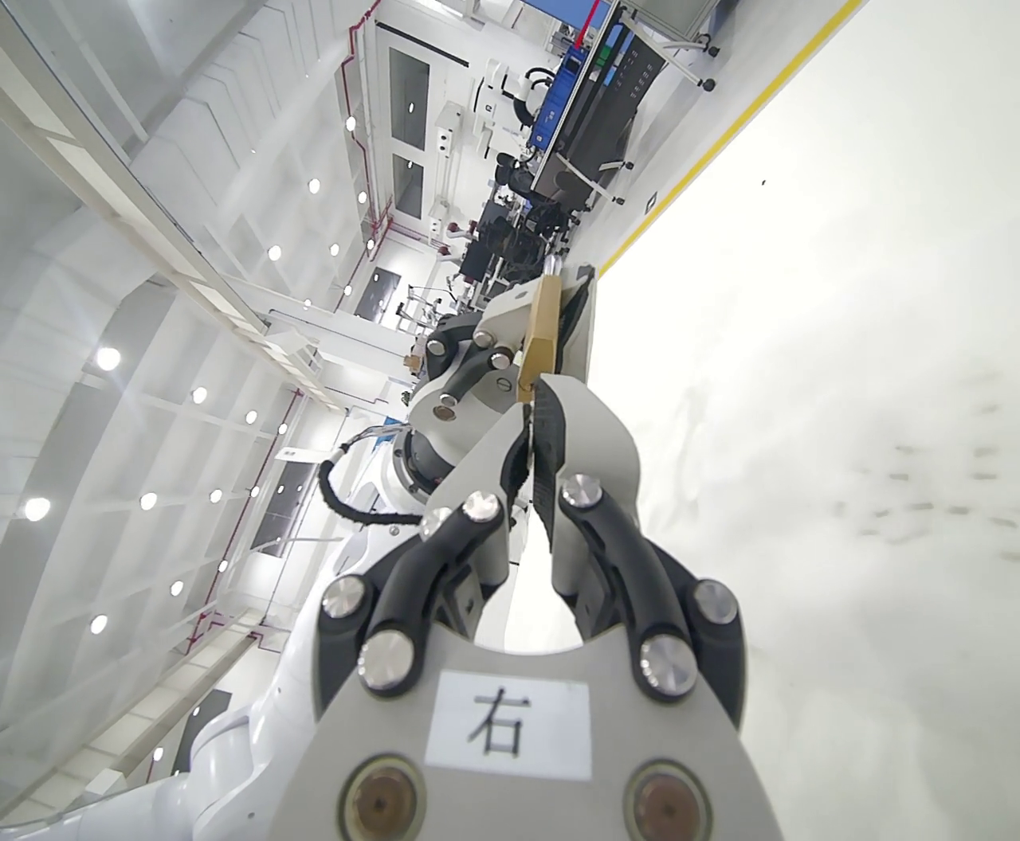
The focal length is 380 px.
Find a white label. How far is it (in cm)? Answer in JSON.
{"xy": [490, 722], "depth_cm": 5.1}
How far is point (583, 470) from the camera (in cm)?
9.6
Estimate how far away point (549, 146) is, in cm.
291.4
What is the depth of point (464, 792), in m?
0.045
